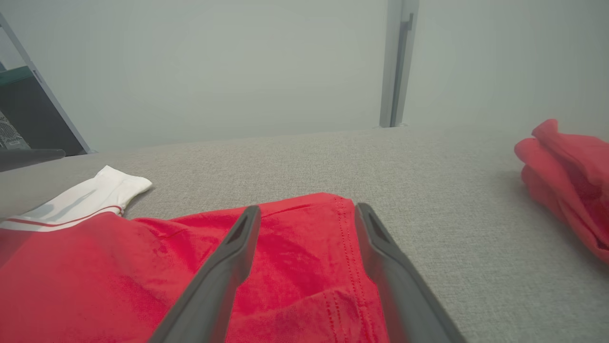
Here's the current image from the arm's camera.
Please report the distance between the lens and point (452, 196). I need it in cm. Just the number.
22.6
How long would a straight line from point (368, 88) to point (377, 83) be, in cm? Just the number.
2.5
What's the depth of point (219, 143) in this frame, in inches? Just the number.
15.9
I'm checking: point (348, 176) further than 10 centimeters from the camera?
yes
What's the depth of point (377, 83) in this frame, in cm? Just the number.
59.8
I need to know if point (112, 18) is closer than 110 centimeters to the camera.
yes
